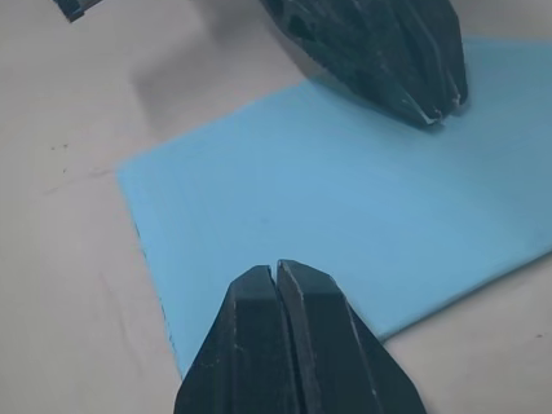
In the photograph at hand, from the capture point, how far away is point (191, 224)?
0.121m

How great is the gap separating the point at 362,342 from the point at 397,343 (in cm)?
2.9

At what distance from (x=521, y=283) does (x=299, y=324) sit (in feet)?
0.161

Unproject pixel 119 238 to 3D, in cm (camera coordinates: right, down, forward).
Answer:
(-4.0, 0.8, 12.5)

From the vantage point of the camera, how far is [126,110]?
0.528 ft

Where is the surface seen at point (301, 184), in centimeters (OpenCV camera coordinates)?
(0.6, -0.5, 12.2)

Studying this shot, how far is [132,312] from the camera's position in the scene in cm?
11.1

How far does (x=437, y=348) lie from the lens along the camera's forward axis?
9.4cm

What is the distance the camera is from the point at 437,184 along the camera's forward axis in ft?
0.369

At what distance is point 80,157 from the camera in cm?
15.1

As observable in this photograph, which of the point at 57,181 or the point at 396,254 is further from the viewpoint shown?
the point at 57,181

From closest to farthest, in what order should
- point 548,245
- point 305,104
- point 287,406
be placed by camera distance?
point 287,406 → point 548,245 → point 305,104

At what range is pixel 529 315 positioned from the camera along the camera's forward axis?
0.310 ft

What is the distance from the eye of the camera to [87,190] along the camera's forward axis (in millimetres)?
140

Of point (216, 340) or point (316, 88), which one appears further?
point (316, 88)

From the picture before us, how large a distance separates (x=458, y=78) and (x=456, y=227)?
0.035 meters

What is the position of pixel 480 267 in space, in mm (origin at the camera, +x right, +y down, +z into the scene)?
(39, 11, 99)

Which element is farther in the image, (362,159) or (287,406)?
(362,159)

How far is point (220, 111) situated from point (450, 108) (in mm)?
64

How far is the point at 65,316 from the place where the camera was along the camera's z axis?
114 millimetres

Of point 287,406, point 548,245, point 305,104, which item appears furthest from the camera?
point 305,104

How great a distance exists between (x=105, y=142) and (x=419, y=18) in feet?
0.311
